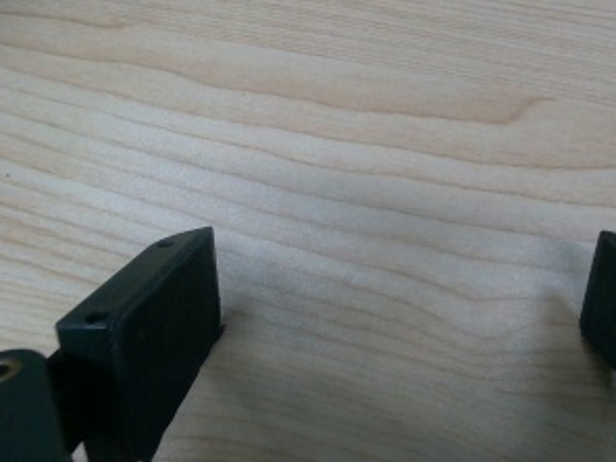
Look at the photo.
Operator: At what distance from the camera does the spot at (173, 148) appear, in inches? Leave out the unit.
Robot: 5.1
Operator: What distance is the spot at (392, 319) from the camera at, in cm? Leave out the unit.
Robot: 10.0
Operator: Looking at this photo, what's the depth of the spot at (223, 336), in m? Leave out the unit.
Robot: 0.102
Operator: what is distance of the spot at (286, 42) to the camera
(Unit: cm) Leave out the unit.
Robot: 14.5
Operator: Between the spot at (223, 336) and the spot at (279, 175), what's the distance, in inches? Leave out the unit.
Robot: 1.7
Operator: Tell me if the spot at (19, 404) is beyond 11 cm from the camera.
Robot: no
